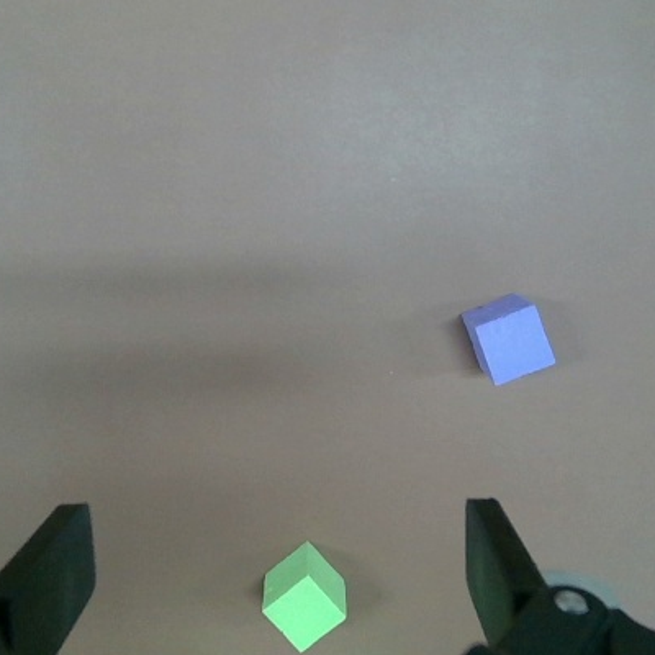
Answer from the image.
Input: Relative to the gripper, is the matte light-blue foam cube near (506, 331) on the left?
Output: no
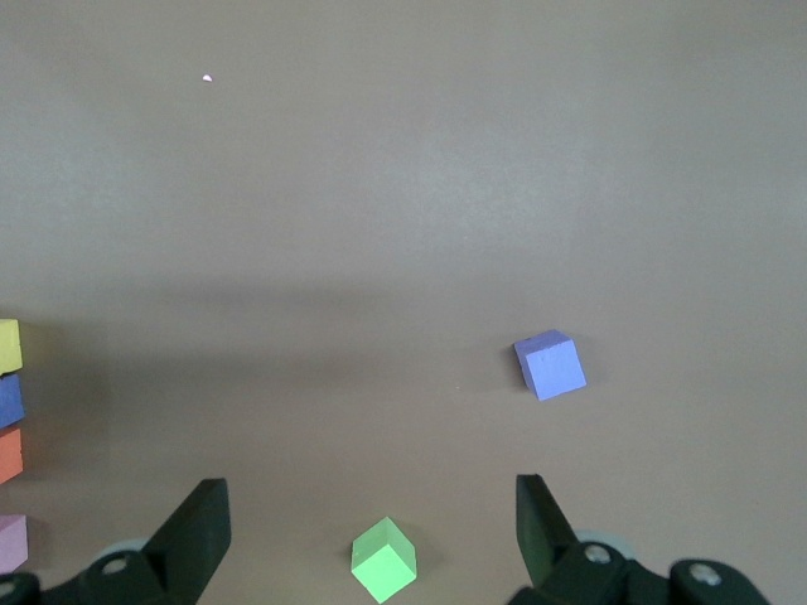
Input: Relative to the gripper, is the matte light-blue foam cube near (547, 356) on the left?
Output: no
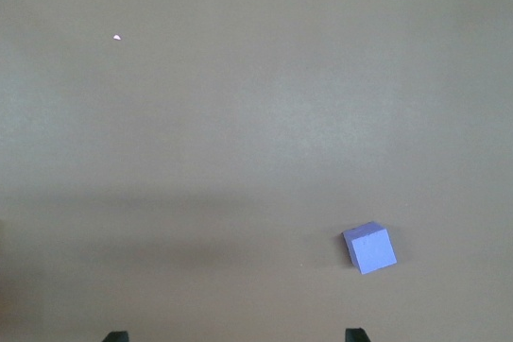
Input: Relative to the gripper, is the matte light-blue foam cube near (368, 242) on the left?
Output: no
